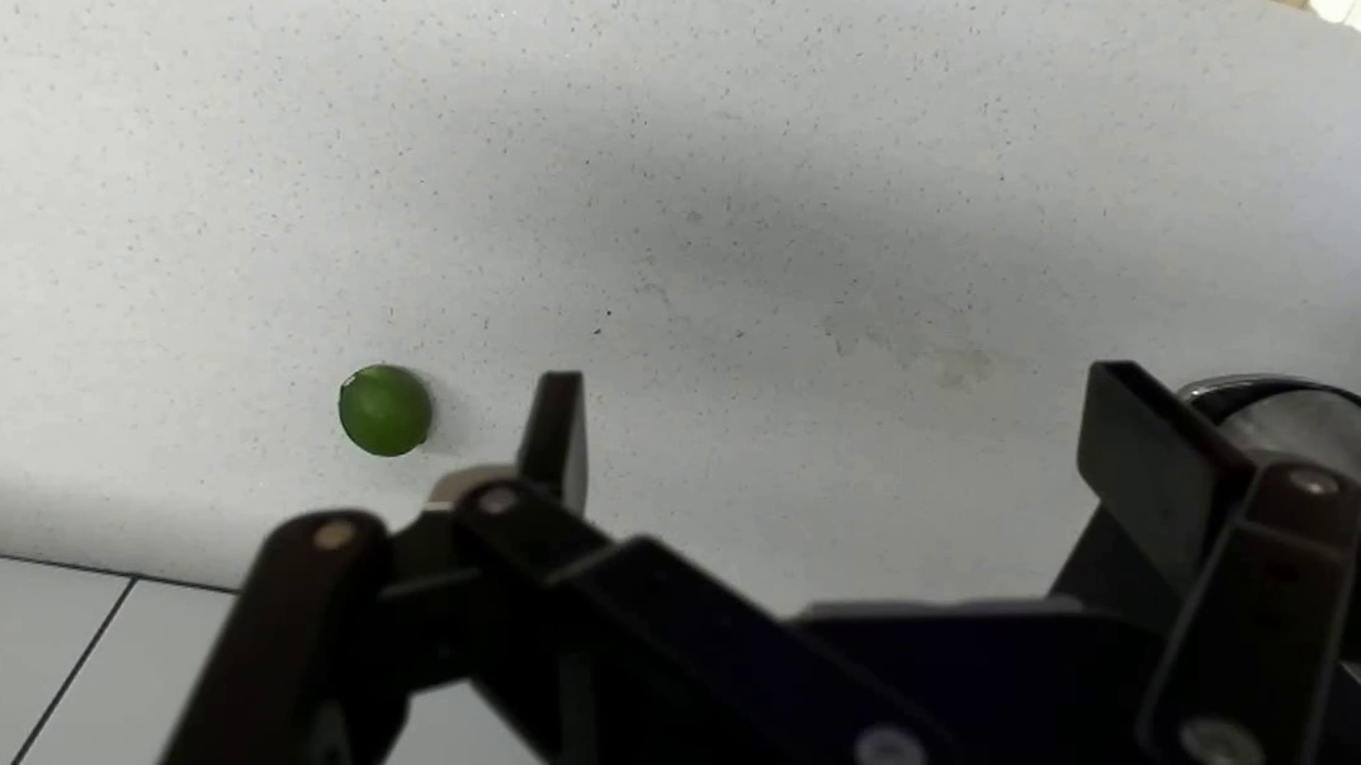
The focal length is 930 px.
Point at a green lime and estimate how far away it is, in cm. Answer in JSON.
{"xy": [384, 411], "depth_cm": 62.6}
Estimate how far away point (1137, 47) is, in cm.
60.1
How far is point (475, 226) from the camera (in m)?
0.624
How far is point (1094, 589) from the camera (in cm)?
74.1
